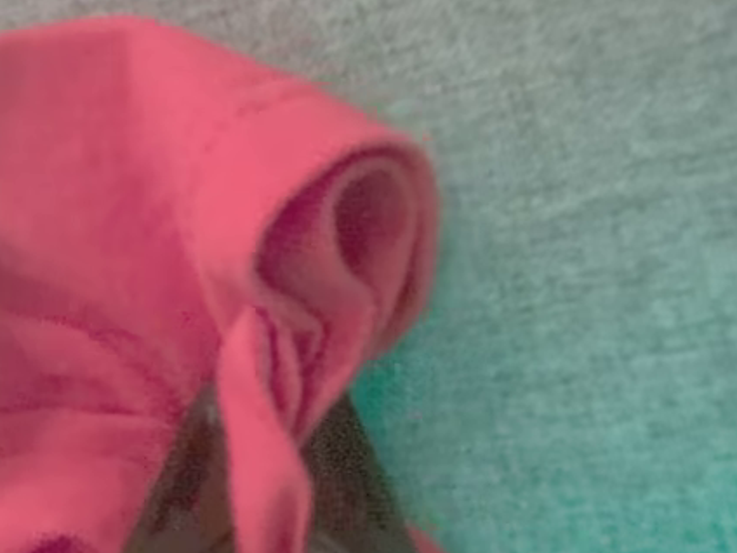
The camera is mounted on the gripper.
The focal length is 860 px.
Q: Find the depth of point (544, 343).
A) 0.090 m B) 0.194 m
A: A)
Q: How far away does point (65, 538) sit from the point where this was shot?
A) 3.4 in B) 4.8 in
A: A)
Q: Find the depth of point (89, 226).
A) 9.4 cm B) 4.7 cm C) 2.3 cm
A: A)
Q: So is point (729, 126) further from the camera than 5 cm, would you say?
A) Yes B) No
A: A)
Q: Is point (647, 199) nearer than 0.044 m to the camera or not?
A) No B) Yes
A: A)
